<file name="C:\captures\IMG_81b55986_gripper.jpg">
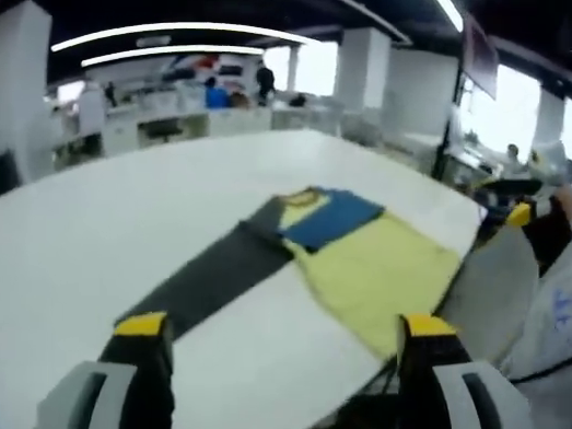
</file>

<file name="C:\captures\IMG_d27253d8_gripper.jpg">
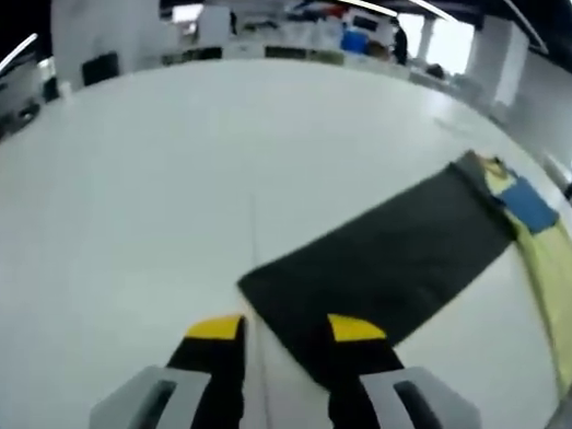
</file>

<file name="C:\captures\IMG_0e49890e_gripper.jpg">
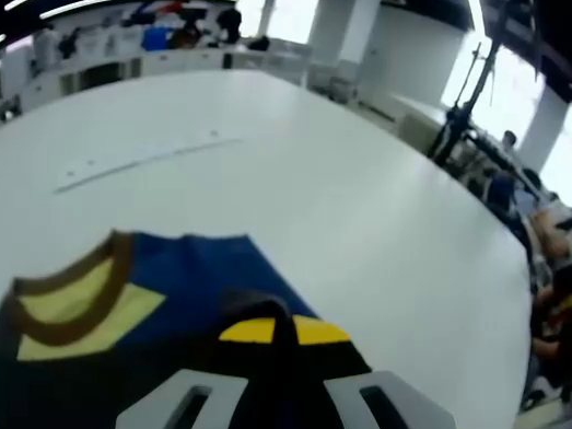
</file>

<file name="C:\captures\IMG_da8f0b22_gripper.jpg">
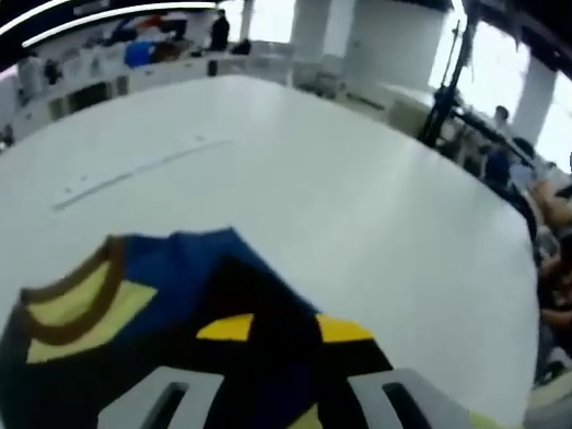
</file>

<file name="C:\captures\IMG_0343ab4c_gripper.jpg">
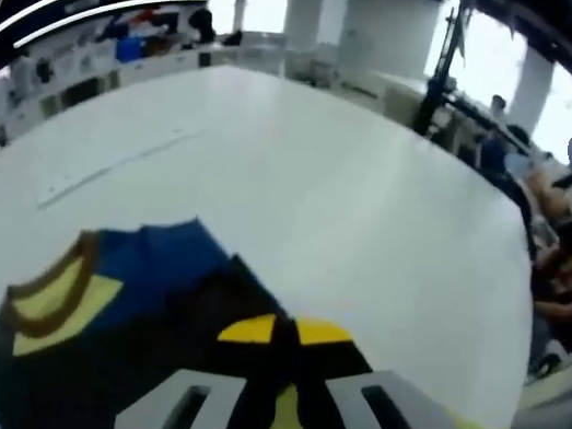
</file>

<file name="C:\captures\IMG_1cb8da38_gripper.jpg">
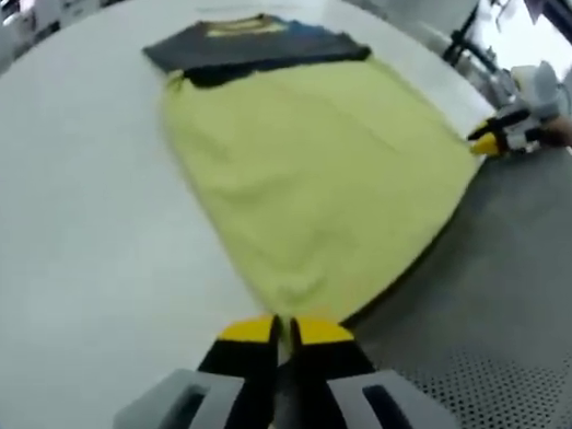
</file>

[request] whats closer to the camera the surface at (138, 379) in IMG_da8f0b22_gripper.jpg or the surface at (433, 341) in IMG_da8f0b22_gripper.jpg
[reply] the surface at (138, 379) in IMG_da8f0b22_gripper.jpg
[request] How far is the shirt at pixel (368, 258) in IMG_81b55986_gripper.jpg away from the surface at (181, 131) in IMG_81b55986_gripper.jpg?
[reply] around 11.0 ft
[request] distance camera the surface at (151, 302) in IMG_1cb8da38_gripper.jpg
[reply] around 0.4 ft
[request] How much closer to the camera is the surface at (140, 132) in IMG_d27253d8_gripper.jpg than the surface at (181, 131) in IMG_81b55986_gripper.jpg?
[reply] 8.9 ft
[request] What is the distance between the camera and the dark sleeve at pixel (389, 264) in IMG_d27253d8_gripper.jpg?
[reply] around 0.5 ft
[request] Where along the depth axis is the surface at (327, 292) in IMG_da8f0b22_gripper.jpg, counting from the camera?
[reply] around 0.6 ft
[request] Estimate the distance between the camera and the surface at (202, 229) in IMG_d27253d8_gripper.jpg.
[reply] around 0.5 ft
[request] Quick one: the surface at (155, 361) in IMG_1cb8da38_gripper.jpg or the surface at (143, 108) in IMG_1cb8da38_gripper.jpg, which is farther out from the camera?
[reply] the surface at (143, 108) in IMG_1cb8da38_gripper.jpg
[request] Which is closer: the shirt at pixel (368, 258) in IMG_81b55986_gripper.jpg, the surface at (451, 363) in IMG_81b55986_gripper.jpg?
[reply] the surface at (451, 363) in IMG_81b55986_gripper.jpg
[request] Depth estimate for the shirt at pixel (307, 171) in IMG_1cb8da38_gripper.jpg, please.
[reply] around 0.5 ft
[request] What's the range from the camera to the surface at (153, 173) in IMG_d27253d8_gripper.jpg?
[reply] around 0.7 ft
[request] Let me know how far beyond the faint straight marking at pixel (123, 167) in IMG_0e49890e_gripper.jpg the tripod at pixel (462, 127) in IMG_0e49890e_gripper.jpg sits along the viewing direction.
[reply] around 1.0 ft
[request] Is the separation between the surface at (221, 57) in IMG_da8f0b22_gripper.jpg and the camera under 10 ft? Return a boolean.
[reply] true
